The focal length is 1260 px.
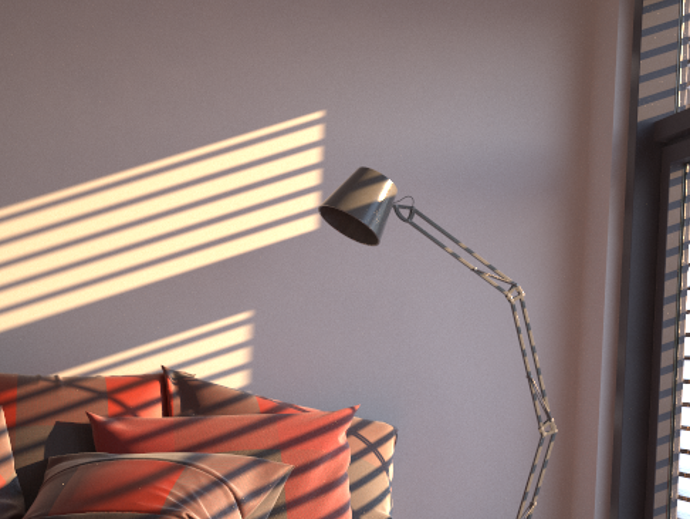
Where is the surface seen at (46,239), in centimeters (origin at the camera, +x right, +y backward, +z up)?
(-92, -382, 6)

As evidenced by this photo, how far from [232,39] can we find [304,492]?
1.53 m

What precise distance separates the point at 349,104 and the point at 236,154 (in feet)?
1.31

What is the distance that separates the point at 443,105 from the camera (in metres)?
4.10

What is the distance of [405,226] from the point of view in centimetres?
405

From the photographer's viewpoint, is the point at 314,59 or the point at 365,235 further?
the point at 314,59

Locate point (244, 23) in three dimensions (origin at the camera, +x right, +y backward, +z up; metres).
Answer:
(-0.32, -3.99, 0.74)

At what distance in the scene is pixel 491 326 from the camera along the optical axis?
13.4ft

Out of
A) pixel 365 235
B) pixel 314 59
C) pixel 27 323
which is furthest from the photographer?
pixel 314 59

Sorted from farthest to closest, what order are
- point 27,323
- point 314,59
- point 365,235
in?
1. point 314,59
2. point 27,323
3. point 365,235

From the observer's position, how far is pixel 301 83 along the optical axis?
4019 millimetres

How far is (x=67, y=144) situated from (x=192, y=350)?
29.1 inches

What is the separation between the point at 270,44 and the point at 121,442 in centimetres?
140

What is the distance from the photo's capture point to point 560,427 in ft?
13.5

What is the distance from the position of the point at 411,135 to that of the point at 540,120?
434 millimetres

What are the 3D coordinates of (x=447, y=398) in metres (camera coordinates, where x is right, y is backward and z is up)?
(0.33, -4.04, -0.45)

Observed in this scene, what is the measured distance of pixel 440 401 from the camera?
13.2 ft

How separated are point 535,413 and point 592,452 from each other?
1.27 feet

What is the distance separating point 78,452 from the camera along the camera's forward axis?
11.0 ft

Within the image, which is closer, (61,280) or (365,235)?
(365,235)

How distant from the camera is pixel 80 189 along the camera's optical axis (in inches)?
152

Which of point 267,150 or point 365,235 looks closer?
point 365,235

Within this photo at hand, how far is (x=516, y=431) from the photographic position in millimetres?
4077
